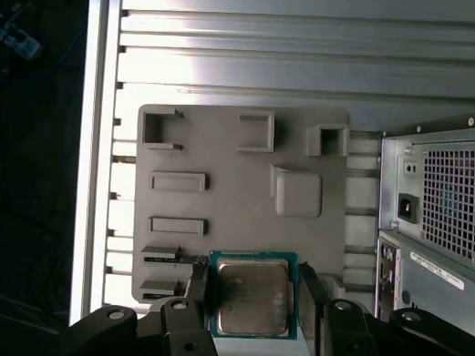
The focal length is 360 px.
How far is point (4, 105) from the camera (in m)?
1.258
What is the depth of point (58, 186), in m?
1.247
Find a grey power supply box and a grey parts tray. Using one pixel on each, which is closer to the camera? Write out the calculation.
Grey power supply box: at (448, 239), depth ≈ 26.4 cm
Grey parts tray: at (242, 178), depth ≈ 37.4 cm
Comparison: 26.4 < 37.4
Answer: grey power supply box
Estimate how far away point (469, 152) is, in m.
0.241
